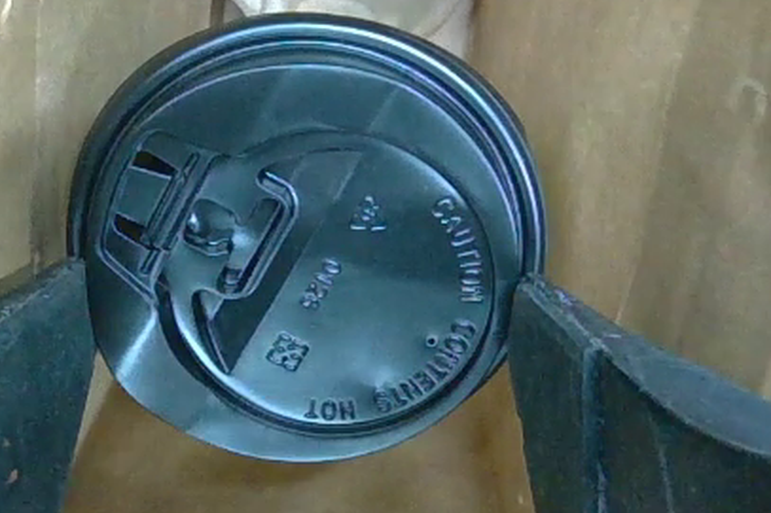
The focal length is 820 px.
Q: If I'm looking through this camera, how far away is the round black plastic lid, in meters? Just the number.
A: 0.140
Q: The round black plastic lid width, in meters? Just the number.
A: 0.080
